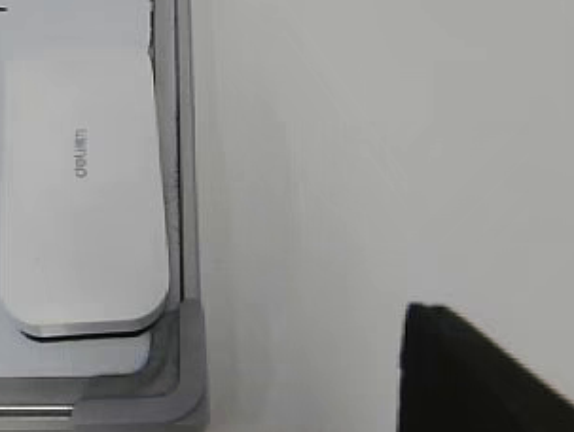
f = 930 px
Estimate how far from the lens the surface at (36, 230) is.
34.0 centimeters
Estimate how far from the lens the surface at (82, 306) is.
32.2 centimeters
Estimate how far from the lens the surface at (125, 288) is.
32.7 centimeters
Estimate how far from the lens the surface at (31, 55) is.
38.5 centimeters
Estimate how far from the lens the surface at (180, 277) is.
35.3 centimeters
